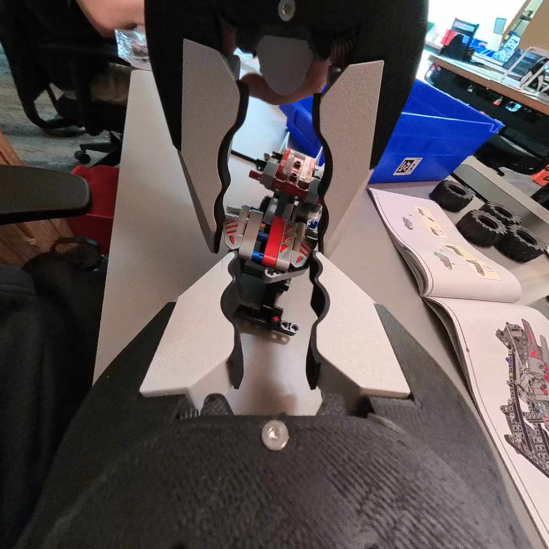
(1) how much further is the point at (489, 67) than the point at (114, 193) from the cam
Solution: Around 206.4 centimeters, I think.
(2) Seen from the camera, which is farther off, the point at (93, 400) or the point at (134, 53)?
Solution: That would be the point at (134, 53).
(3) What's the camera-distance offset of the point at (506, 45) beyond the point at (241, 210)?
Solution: The point at (506, 45) is farther by 340.7 centimeters.
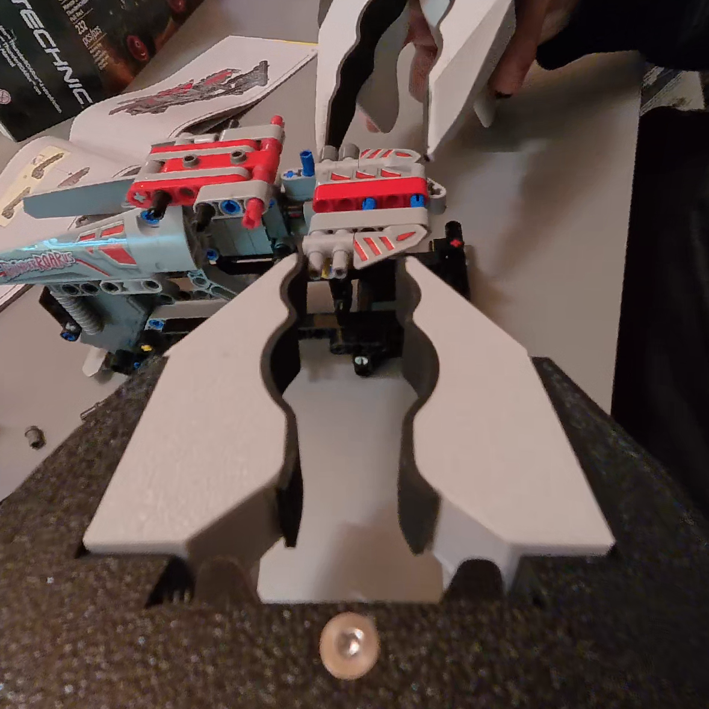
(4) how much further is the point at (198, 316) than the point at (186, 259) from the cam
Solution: Around 3.2 centimeters, I think.
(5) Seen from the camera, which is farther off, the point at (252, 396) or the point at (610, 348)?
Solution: That would be the point at (610, 348).
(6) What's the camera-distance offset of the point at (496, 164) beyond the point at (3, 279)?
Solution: The point at (496, 164) is farther by 9.1 centimeters.
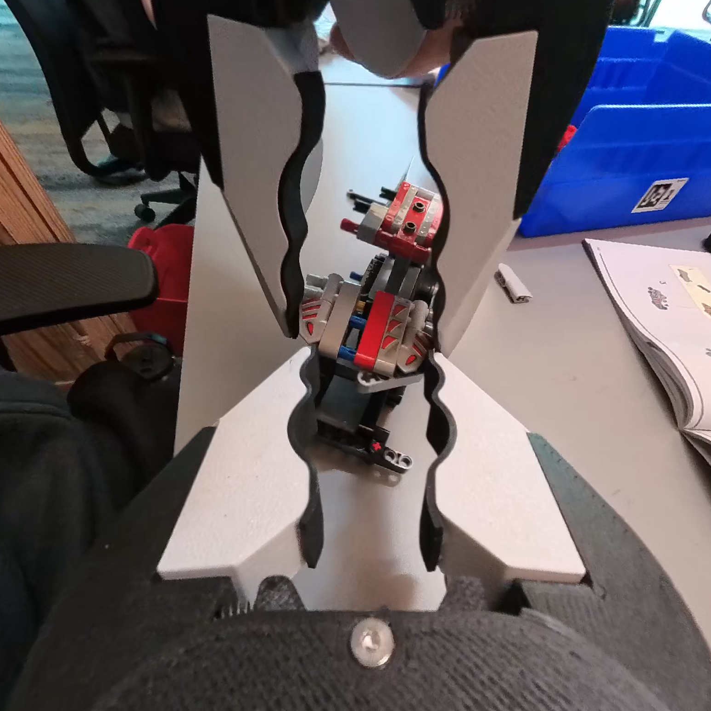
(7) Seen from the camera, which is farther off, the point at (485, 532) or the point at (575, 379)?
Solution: That would be the point at (575, 379).
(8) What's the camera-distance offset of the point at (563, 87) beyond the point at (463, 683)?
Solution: The point at (563, 87) is farther by 4.6 centimeters.
